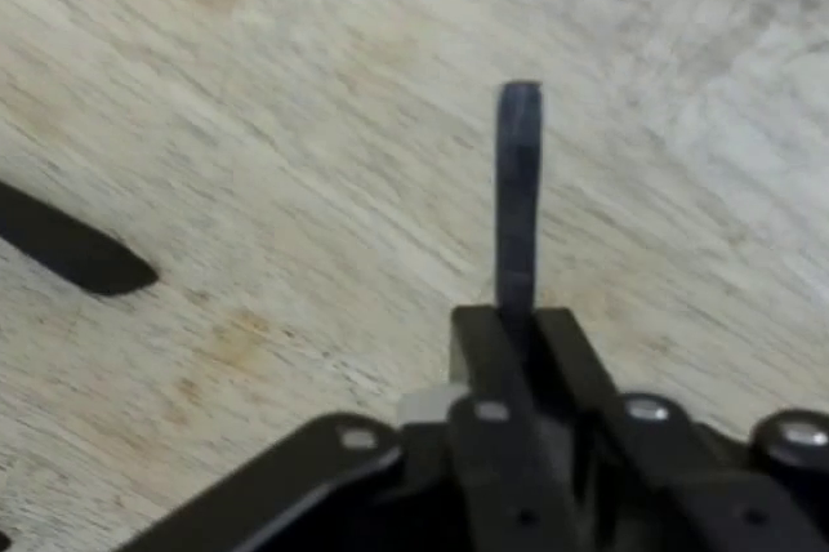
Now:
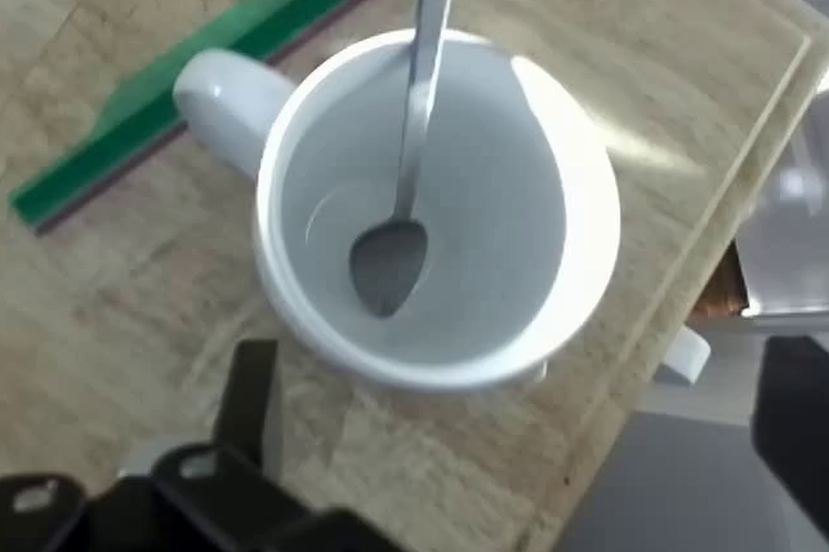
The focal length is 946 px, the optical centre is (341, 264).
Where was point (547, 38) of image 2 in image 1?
out of view
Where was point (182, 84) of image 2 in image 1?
out of view
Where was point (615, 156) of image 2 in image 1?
out of view
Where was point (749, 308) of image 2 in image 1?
out of view
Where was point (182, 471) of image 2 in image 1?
on the gripper
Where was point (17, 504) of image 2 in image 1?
on the gripper
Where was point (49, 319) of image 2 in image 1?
out of view
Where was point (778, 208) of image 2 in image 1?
out of view
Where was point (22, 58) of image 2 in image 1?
out of view
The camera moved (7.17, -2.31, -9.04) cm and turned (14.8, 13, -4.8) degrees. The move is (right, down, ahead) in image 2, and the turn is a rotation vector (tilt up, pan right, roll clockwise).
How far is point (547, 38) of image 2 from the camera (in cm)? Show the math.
In image 1: out of view, so can't triangulate
Estimated depth ~ 36.3 cm
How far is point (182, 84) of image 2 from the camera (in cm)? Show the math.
In image 1: out of view, so can't triangulate
Estimated depth ~ 32.3 cm
